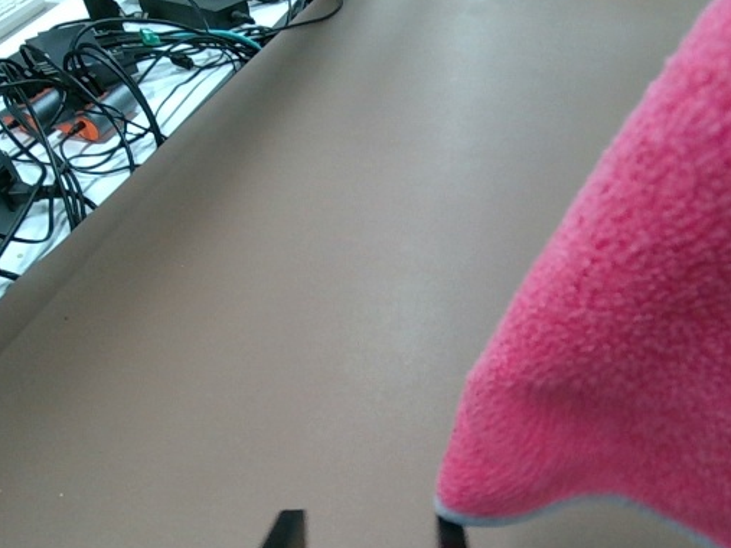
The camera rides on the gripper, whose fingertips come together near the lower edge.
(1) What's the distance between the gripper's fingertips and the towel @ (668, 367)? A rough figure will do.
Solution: 10 centimetres
